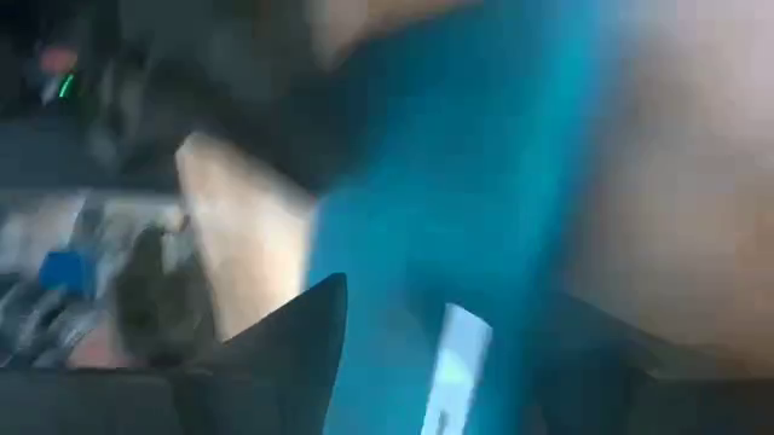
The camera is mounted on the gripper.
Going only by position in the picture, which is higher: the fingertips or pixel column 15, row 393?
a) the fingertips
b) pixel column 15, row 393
a)
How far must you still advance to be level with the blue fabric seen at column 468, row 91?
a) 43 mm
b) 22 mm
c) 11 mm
b)
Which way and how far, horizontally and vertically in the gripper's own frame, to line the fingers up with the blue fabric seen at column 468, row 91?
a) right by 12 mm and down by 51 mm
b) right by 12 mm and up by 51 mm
b)
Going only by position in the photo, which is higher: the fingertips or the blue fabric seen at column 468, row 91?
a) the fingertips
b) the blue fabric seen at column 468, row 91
b)
